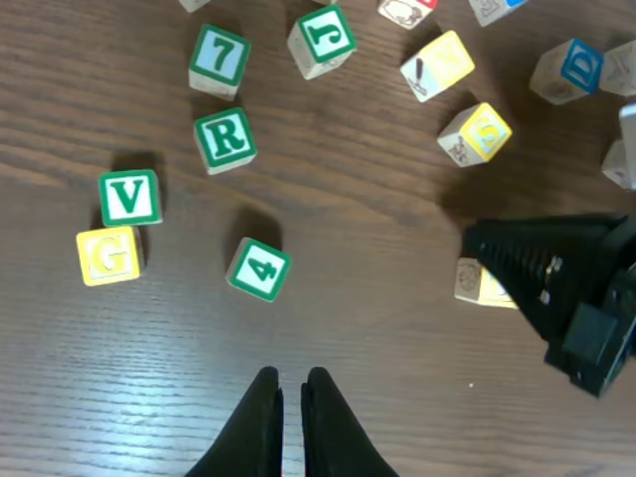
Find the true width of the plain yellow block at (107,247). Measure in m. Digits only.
0.031
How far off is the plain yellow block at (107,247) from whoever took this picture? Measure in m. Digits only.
0.240
